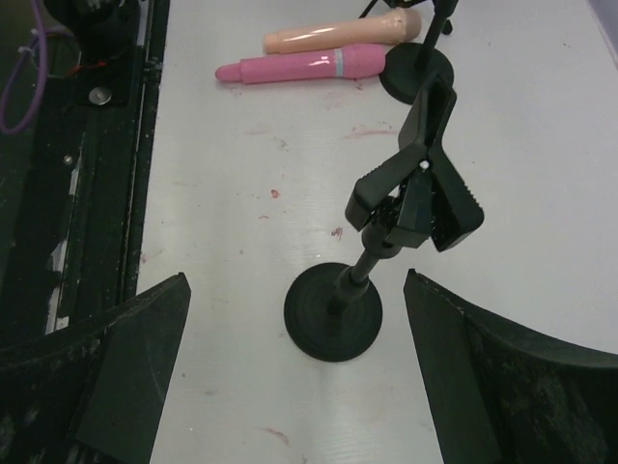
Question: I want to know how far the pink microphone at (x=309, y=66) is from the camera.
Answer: 20.6 inches

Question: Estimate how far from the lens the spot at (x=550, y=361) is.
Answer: 2.5 inches

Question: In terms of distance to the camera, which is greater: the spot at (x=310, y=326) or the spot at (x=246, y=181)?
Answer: The spot at (x=246, y=181)

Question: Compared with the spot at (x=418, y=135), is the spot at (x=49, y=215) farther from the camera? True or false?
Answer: True

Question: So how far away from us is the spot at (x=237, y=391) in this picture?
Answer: 15.4 inches

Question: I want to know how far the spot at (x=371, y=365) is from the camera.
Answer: 16.1 inches

